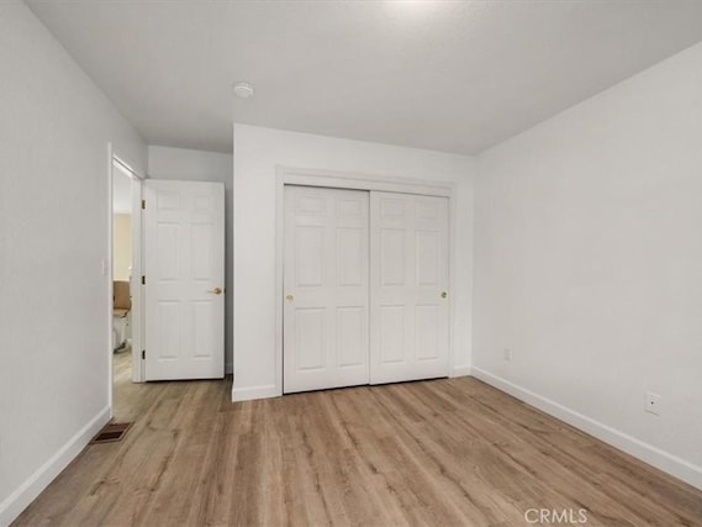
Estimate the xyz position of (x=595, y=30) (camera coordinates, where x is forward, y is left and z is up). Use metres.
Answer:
(1.60, -1.26, 1.21)

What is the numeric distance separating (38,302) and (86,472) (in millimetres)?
1011

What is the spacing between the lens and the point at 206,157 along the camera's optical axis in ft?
11.2

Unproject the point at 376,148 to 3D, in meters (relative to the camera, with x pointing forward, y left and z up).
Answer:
(3.06, -0.25, 1.15)

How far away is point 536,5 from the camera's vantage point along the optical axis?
145 cm

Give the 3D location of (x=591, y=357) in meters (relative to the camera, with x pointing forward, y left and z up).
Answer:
(2.23, -1.73, -0.68)

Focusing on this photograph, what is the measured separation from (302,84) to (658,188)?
7.66ft

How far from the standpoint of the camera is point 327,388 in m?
2.93

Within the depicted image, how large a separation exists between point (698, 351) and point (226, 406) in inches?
125

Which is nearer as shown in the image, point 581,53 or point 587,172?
point 581,53

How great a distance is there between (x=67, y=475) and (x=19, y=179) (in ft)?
5.28

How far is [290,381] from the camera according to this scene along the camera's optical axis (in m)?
2.82

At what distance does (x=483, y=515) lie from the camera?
4.81 feet

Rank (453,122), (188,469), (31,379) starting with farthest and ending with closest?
(453,122) > (188,469) > (31,379)

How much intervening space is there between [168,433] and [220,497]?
0.86 meters

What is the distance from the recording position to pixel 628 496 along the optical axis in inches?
63.4

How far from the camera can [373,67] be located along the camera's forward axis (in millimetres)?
1901

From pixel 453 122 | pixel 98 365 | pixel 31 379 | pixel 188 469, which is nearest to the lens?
pixel 31 379

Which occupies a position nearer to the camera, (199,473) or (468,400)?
(199,473)

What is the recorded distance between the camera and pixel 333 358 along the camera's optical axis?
2964mm

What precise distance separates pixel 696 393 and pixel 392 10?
8.48 feet

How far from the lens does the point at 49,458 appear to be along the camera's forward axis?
1.62 m

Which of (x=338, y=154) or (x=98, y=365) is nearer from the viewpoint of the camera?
(x=98, y=365)
